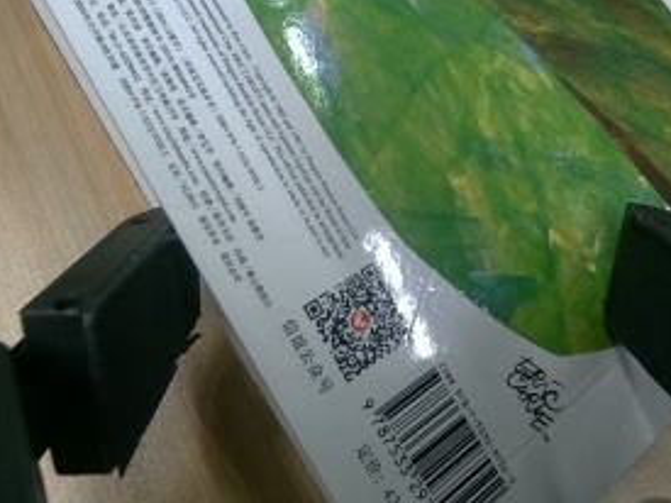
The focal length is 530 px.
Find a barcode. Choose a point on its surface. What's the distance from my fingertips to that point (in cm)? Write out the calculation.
Where the fingertips would meet: pixel (392, 240), depth ~ 11.2 cm
Barcode: pixel (452, 467), depth ~ 8.9 cm
Ahead = object depth - fingertip depth = 8.9 - 11.2 = -2.3 cm
Right of the fingertips ~ 0.8 cm
Down from the fingertips ~ 3.7 cm
Distance = sqrt(ahead**2 + right**2 + down**2) = sqrt((-2.3)**2 + 0.8**2 + 3.7**2) = 4.4 cm
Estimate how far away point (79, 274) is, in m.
0.070
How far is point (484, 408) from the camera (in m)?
0.093
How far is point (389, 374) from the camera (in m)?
0.091
